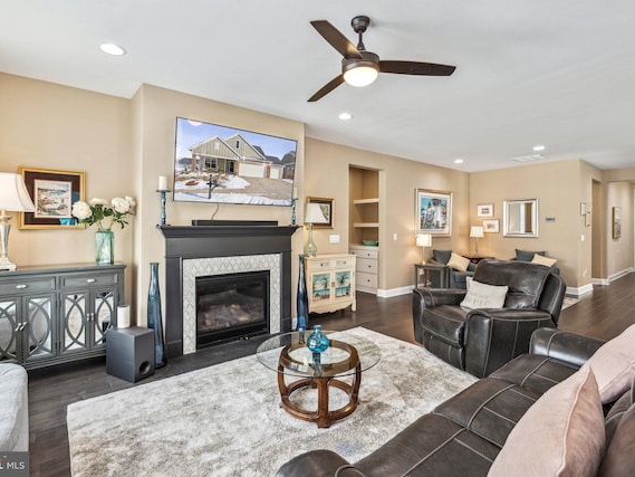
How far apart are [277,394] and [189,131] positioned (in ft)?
8.88

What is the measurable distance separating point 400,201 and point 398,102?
3084mm

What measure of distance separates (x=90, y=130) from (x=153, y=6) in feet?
6.23

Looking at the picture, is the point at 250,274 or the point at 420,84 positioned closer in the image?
the point at 420,84

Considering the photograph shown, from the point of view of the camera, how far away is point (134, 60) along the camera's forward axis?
2.80 m

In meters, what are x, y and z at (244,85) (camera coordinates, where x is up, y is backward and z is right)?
(1.51, -3.28, -0.72)

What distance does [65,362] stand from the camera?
299 cm

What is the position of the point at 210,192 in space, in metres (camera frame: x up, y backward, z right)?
(0.50, -3.64, -1.18)

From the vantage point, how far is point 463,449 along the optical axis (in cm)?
129

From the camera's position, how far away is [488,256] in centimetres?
782

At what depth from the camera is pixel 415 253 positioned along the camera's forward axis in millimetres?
6982

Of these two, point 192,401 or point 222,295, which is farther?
point 222,295

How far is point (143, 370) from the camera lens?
285cm

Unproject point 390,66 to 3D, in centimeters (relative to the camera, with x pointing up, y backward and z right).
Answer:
(120, -233, 50)

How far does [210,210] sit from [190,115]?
1.03 meters

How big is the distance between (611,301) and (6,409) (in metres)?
8.13

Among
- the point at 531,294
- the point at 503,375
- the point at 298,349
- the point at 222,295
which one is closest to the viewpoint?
the point at 503,375

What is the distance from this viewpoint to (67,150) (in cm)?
329

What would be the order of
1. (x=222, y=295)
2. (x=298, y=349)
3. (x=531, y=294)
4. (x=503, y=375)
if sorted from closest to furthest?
(x=503, y=375) → (x=298, y=349) → (x=531, y=294) → (x=222, y=295)

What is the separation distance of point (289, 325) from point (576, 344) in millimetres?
2975

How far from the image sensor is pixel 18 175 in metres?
2.71

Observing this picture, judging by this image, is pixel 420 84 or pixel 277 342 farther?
pixel 420 84

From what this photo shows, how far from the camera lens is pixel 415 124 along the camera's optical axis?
14.9 ft
